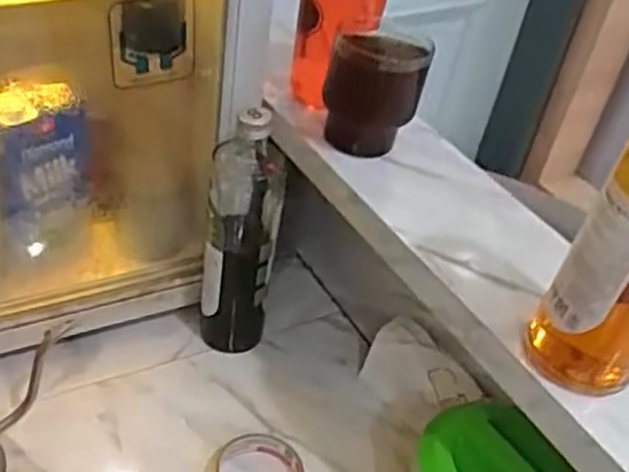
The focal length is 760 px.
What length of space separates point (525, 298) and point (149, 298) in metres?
0.411

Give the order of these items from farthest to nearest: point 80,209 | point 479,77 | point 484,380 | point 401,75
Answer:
1. point 479,77
2. point 80,209
3. point 484,380
4. point 401,75

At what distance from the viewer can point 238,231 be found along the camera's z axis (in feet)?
2.514

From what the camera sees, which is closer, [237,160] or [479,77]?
[237,160]

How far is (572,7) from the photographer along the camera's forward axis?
1.493m

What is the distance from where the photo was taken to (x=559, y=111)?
1.565 metres

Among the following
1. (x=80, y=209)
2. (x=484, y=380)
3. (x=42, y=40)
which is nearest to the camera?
(x=484, y=380)

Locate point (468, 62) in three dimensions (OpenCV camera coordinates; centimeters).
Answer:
(28.7, -32.6, 153.8)

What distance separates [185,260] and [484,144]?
0.970m

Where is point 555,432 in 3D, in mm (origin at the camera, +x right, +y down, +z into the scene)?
(149, 123, 481)

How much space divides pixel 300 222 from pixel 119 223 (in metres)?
0.241

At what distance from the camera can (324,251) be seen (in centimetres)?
96.3

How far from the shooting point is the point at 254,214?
749 millimetres

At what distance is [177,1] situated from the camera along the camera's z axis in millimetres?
652

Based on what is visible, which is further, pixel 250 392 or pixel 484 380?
pixel 250 392

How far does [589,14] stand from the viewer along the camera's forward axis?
4.758ft

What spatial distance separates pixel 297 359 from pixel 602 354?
1.315 ft

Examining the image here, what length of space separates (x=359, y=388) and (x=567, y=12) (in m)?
0.983

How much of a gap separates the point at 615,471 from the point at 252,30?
46.4 centimetres

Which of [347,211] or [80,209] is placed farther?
[80,209]

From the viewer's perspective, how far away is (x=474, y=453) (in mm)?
599

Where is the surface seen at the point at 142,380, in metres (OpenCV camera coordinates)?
(-0.181, 0.152, 0.775)

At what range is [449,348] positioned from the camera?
73.1 cm
